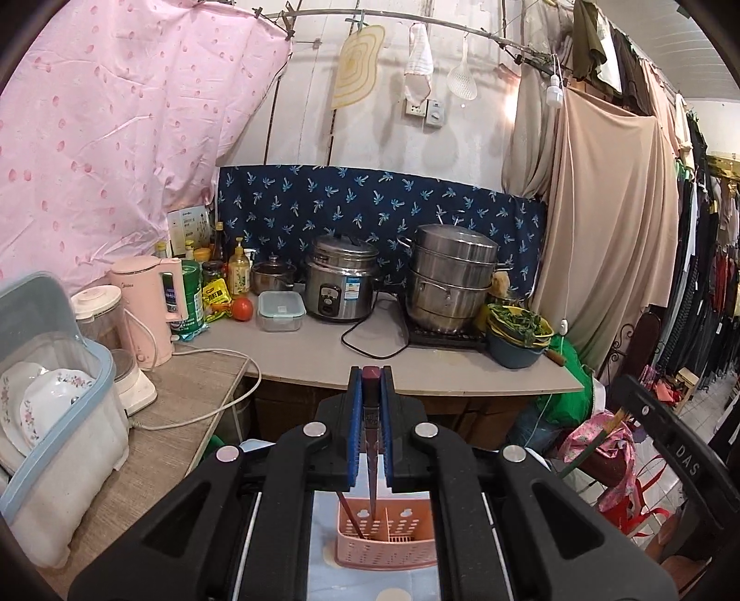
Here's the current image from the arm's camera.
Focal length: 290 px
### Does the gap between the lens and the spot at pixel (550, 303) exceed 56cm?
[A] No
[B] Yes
B

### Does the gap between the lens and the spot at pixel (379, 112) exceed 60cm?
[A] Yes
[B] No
A

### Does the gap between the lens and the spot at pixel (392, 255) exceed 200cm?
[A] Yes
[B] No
B

